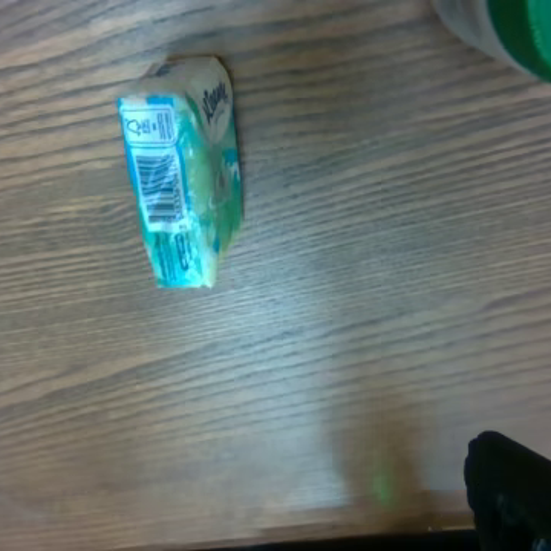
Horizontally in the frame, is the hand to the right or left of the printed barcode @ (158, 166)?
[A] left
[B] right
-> B
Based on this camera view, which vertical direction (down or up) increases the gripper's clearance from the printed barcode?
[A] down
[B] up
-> A
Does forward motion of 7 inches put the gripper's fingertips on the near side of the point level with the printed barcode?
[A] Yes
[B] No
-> B
